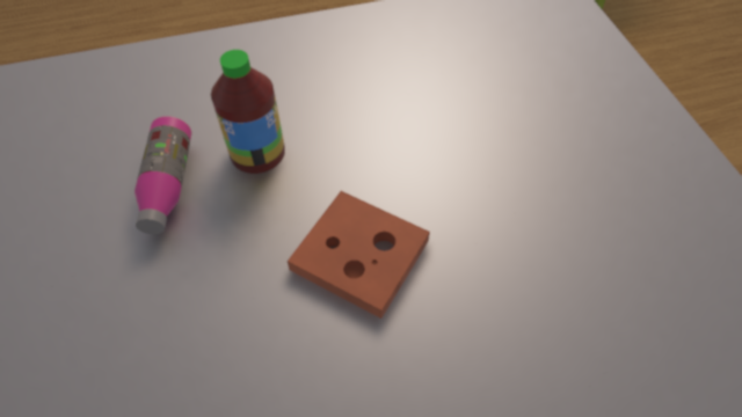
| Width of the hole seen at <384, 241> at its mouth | 0.025 m |
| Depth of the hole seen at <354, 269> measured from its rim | 0.012 m |
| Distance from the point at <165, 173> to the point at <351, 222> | 0.216 m |
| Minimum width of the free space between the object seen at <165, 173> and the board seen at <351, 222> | 0.142 m |
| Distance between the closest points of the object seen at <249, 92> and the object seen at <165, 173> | 0.044 m |
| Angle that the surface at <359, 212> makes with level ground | 0° |
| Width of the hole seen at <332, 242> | 0.016 m |
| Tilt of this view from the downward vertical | 35° |
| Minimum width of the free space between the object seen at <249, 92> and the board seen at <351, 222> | 0.096 m |
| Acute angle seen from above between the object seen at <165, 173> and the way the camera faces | 2° |
